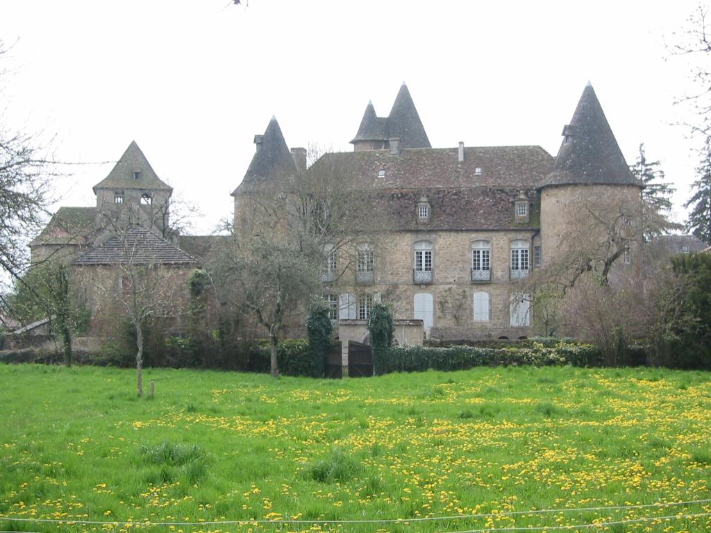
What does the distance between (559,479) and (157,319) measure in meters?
22.6

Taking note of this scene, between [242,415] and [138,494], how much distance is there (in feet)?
21.3

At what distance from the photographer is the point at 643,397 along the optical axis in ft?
59.4

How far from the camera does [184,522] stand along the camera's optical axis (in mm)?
9102

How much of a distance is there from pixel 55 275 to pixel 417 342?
1926cm

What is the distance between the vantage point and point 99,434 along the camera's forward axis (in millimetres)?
14305

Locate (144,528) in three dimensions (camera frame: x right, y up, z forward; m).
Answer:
(-2.01, -2.50, 8.81)

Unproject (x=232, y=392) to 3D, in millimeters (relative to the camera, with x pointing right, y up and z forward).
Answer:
(-2849, -2930, 21516)

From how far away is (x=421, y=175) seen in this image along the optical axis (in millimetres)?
50844

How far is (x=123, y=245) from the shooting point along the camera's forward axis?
26.3 metres

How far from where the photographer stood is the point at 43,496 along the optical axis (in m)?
10.2

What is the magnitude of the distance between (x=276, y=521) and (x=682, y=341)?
19.9 m

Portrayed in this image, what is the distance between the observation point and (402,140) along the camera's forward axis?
60312 millimetres

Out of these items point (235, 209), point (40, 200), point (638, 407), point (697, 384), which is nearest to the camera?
point (40, 200)

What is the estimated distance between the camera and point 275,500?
9930mm

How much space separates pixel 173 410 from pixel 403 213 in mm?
32902

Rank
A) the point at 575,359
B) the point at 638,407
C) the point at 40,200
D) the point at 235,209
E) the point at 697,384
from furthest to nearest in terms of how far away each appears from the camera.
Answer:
the point at 235,209 > the point at 575,359 > the point at 697,384 > the point at 638,407 > the point at 40,200

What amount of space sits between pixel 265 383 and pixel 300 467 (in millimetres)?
14204

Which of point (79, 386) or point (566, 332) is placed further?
point (566, 332)

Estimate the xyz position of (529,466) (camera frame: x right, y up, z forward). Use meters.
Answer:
(2.12, -2.44, 11.26)

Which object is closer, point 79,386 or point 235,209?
point 79,386

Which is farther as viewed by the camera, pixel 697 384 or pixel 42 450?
pixel 697 384

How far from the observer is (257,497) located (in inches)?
395
